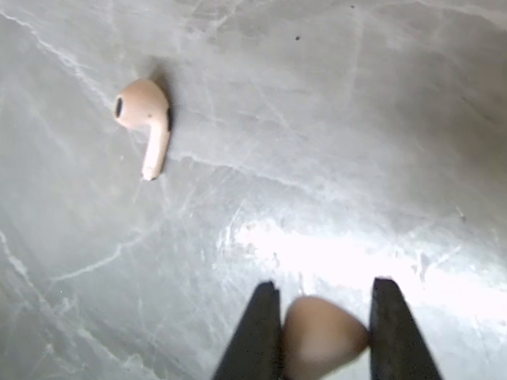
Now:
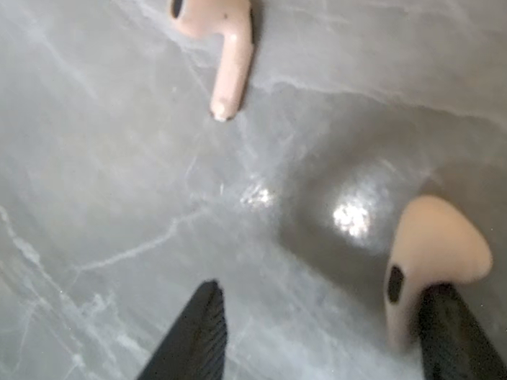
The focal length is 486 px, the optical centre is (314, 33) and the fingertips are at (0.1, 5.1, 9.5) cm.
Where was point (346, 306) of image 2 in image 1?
[223, 306]
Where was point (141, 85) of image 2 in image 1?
[101, 151]
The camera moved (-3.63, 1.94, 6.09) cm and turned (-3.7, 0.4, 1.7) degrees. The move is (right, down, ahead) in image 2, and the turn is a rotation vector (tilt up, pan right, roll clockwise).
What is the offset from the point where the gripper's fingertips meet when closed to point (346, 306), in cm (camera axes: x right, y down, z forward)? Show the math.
Same point in image 1: (223, 306)
Lens distortion: small
Without the rotation = (223, 306) rotated by (3.7, -0.4, -1.7) degrees = (230, 269)
Parallax in x = 230 - 346 = -116 px
Pixels from centre = 230 - 314 = -84 px
Depth = (focal length * move right - pixels from centre * move ahead) / parallax = (486 * (-3.63) - (-84) * 6.09) / (-116) = (-1764.18 - (-511.56)) / (-116) = -1252.62 / (-116) = 10.8 cm
Right of the camera: about 0.7 cm
Down from the camera: about 5.7 cm
Offset = (right, down, depth) - fingertips = (0.7, 5.7, 10.8) - (0.1, 5.1, 9.5) = (0.6, 0.6, 1.3) cm
Between the fingers? maybe
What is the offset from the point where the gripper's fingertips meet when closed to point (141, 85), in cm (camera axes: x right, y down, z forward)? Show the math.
Same point in image 1: (101, 151)
Lens distortion: small, but non-square pixels can throw off triangulation
Estimated depth: about 12.1 cm
Right of the camera = (x - centre x) * depth / focal length = (141 - 314) * 12.1 / 486 = -4.3 cm
Down from the camera = (y - centre y) * depth / focal length = (85 - 33) * 12.1 / 486 = 1.3 cm
Offset = (right, down, depth) - fingertips = (-4.3, 1.3, 12.1) - (0.1, 5.1, 9.5) = (-4.4, -3.8, 2.6) cm
Between the fingers? no
